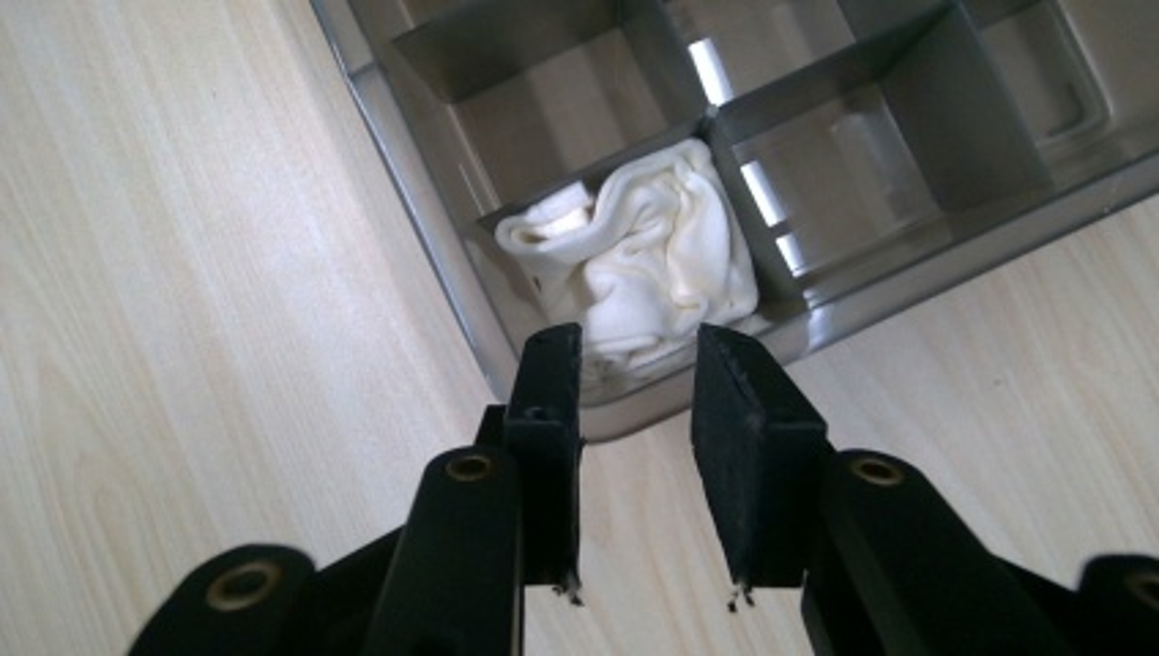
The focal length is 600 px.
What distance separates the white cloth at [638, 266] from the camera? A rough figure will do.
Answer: 18 cm.
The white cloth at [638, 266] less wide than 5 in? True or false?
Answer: True.
